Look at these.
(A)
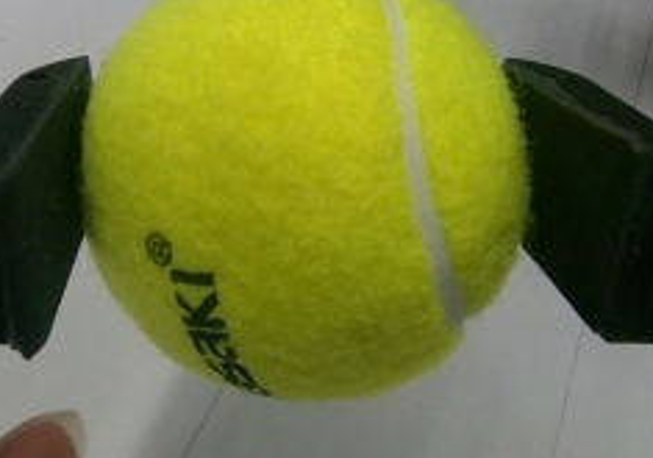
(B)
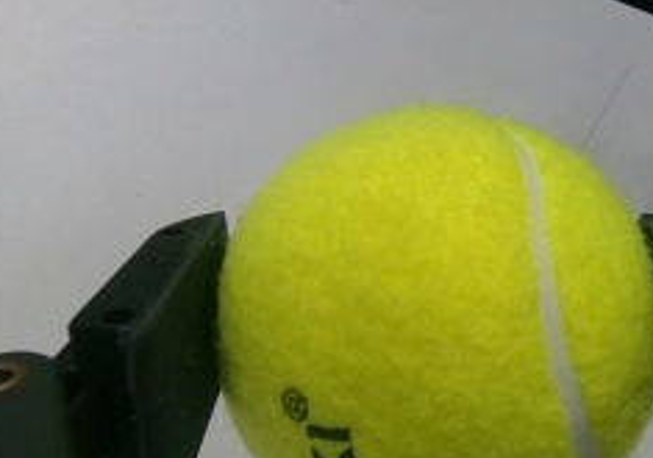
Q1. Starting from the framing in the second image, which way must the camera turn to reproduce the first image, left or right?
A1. right

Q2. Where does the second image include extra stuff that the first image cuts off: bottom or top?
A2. top

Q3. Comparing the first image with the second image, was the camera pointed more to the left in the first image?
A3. no

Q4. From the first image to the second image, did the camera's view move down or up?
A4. up

